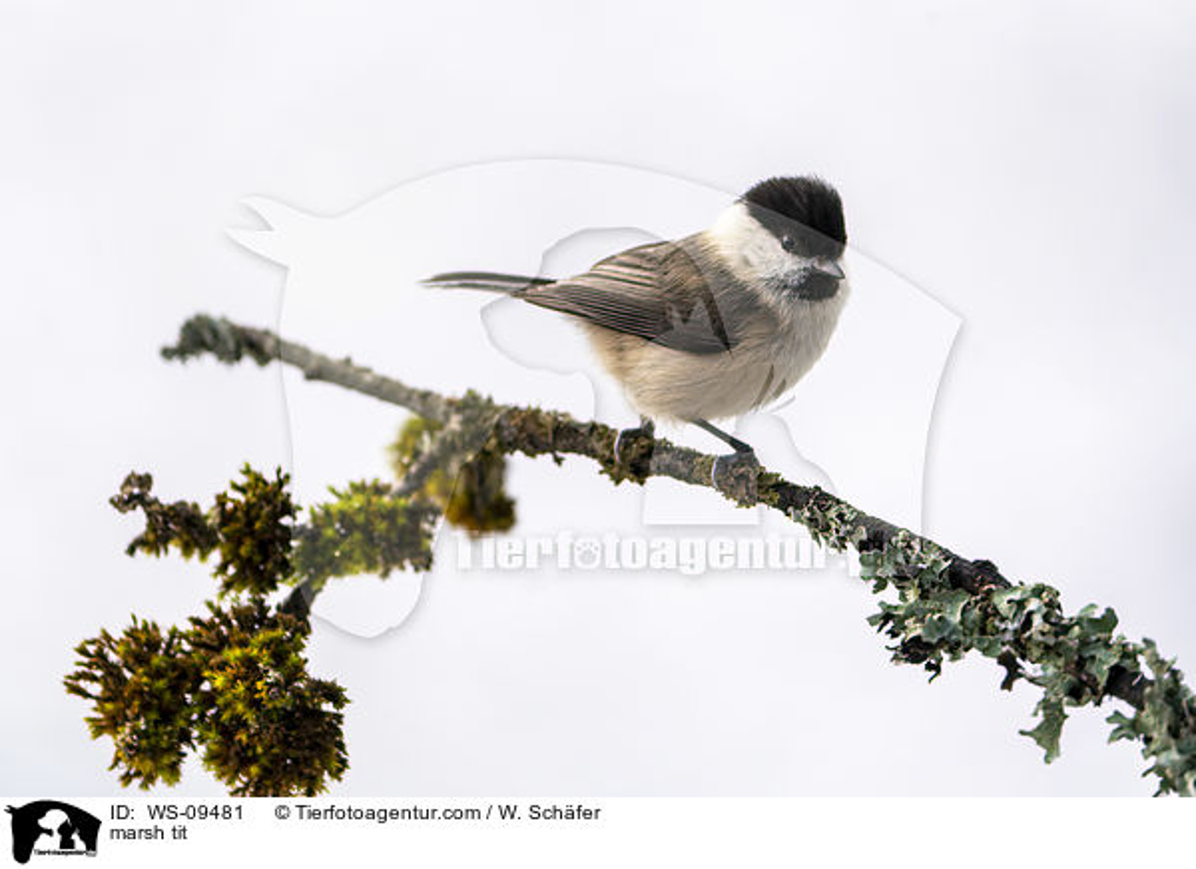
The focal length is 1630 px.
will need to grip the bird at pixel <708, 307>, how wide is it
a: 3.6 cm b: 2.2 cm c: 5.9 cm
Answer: c
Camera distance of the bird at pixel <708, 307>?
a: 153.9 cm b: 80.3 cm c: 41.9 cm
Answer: c
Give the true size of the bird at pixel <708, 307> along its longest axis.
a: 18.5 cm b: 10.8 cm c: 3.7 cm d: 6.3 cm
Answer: b
